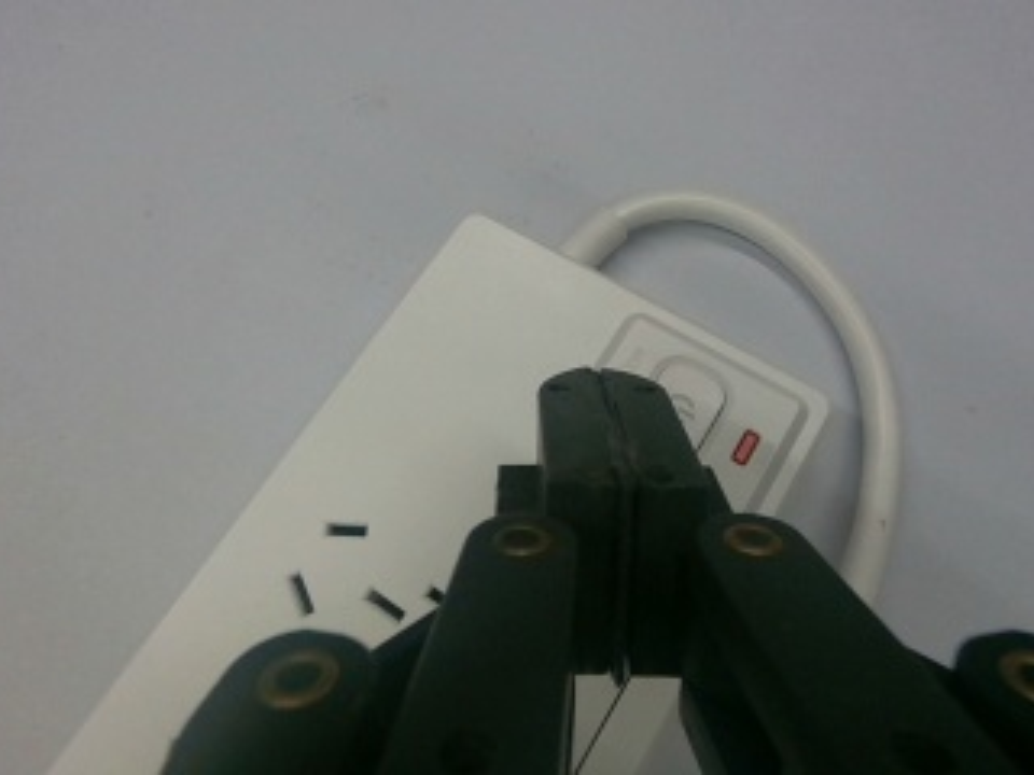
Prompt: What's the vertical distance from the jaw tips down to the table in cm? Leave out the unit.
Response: 4.5

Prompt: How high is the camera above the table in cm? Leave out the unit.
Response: 15.3

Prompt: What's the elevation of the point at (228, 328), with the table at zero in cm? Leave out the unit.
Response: 0.0

